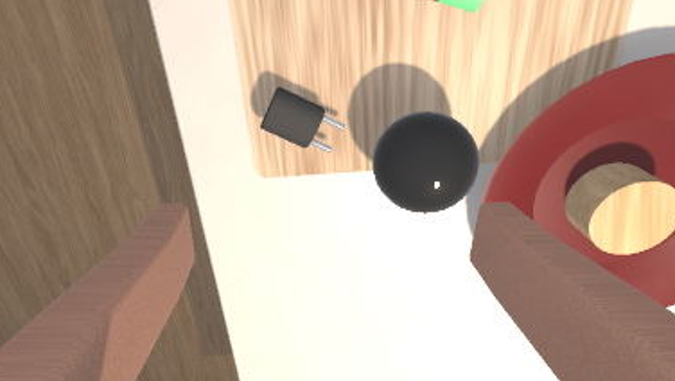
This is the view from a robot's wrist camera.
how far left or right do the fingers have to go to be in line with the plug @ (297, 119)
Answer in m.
0.012 m left.

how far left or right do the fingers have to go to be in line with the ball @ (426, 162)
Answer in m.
0.064 m right.

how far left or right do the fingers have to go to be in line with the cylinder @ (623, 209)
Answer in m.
0.208 m right.

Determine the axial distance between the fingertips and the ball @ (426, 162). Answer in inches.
4.3 in.

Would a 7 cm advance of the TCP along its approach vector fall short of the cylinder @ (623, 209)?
Yes.

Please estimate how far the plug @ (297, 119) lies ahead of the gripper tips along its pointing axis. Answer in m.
0.151 m.

